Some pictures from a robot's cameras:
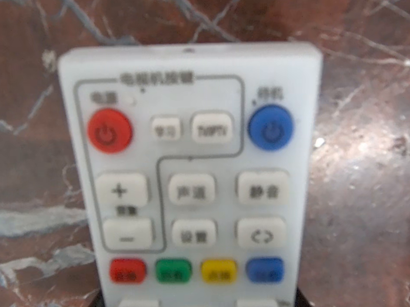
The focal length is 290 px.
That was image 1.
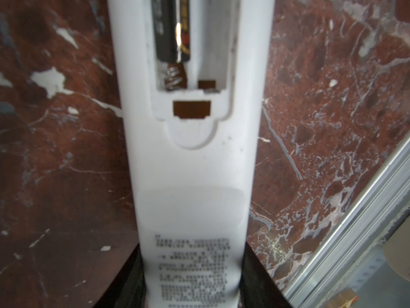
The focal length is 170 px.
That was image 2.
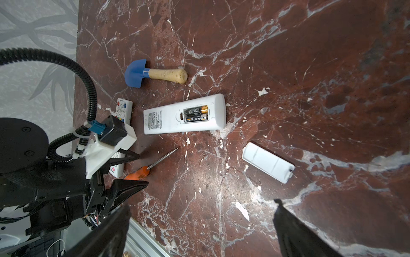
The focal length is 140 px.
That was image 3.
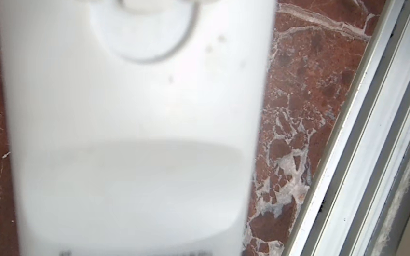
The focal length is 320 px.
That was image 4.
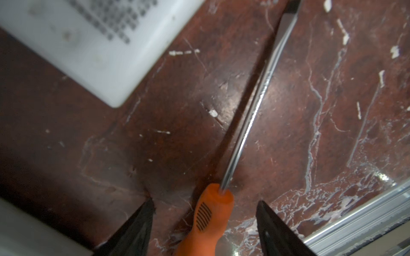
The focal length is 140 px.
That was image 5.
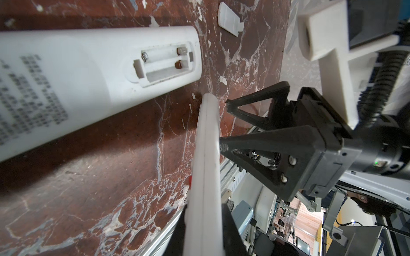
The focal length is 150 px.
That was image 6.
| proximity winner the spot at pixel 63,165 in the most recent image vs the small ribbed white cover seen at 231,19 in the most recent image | spot at pixel 63,165 in the most recent image |
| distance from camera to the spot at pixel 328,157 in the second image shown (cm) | 12.6 |
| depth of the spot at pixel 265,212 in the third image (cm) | 19.3 |
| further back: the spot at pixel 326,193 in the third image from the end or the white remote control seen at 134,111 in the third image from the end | spot at pixel 326,193 in the third image from the end |
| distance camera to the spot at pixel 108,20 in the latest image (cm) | 10.3 |
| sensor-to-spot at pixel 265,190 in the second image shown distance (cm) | 11.9 |
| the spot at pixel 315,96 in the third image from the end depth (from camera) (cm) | 27.1 |
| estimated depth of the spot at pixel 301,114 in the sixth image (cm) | 14.3 |
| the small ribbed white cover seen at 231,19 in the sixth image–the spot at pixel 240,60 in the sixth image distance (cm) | 7.1 |
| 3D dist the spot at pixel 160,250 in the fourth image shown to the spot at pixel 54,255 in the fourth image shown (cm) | 2.1 |
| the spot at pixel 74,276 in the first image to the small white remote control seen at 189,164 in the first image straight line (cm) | 6.7 |
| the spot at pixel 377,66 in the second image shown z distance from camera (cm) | 10.8 |
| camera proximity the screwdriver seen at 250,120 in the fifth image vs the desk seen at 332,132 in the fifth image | screwdriver |
